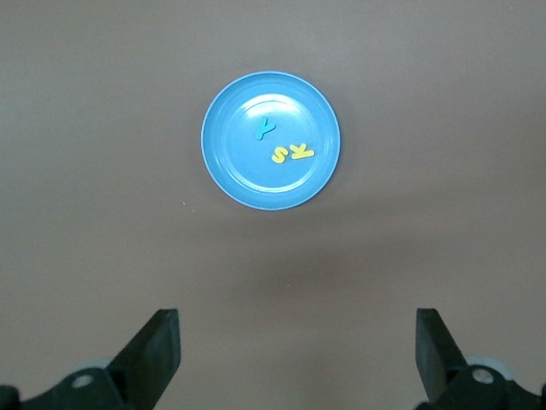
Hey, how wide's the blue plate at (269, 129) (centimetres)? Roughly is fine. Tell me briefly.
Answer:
The physical width of the blue plate at (269, 129) comes out to 20 centimetres.
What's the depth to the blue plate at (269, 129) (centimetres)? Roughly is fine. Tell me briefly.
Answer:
The blue plate at (269, 129) sits 58 centimetres from the camera.
